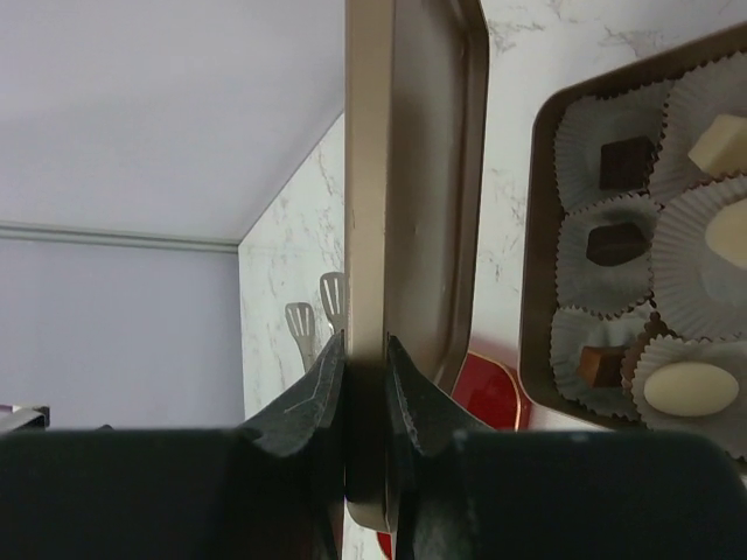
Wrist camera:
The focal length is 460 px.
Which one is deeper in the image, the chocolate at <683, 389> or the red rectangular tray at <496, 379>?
red rectangular tray
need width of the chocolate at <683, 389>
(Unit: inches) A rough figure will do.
1
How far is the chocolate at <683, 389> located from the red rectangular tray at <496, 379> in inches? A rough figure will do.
6
